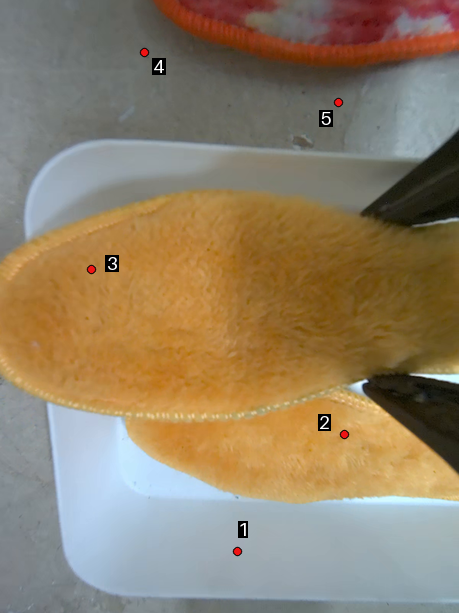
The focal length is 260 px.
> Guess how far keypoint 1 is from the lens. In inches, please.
roughly 5.1in
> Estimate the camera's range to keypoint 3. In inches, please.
roughly 3.2in
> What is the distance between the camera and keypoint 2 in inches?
roughly 5.1in
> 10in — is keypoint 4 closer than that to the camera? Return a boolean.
true
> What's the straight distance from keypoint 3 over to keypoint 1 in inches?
roughly 5.9in
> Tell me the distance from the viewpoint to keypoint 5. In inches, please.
roughly 4.4in
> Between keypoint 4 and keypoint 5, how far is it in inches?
roughly 3.2in
